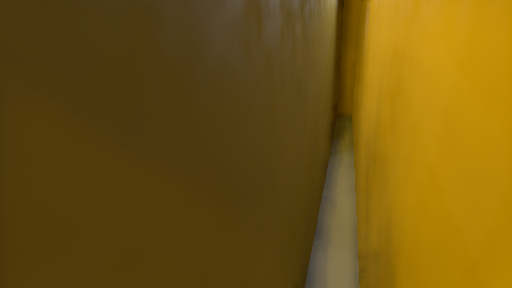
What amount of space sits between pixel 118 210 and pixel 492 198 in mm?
228

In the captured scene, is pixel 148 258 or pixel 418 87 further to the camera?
pixel 418 87

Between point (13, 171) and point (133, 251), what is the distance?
0.243ft

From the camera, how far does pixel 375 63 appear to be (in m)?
0.918

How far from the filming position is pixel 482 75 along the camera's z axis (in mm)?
183

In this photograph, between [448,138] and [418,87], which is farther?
[418,87]

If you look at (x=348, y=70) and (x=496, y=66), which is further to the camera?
(x=348, y=70)

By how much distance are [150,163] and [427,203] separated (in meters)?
0.295

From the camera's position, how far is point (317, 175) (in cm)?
117.1

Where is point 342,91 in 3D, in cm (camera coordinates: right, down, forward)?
(119.3, -72.4, 339.3)

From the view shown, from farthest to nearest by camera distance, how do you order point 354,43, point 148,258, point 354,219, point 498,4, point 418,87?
point 354,43
point 354,219
point 418,87
point 498,4
point 148,258

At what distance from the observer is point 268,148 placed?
372mm

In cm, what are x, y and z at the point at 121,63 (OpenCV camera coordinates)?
(-6.7, -4.0, 12.2)

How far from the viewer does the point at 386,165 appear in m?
0.551

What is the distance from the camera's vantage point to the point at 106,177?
0.118 meters

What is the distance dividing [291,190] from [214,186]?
0.376m

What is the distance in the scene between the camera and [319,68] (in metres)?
0.960

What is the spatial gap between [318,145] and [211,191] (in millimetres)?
964

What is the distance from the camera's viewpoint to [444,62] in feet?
0.843

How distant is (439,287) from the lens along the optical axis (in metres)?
0.232

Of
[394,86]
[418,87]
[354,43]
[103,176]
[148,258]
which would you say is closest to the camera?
[103,176]

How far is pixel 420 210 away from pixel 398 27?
0.406m

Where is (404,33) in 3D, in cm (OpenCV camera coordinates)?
(27.6, -20.5, 45.8)
